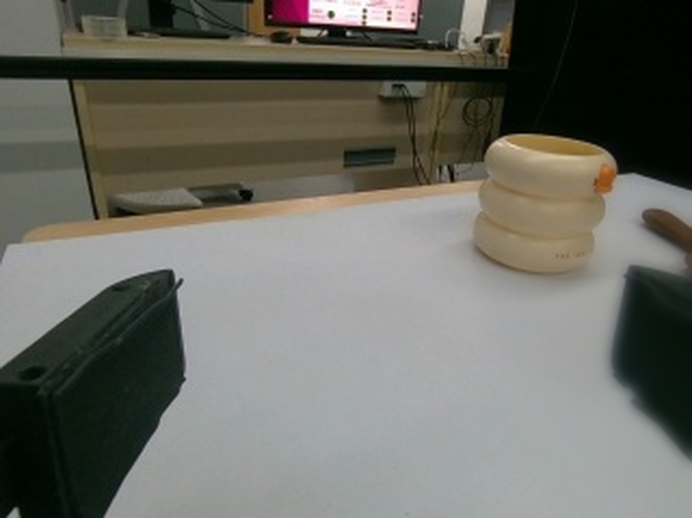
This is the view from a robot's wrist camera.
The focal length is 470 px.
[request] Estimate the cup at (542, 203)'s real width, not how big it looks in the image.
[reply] ~10 centimetres
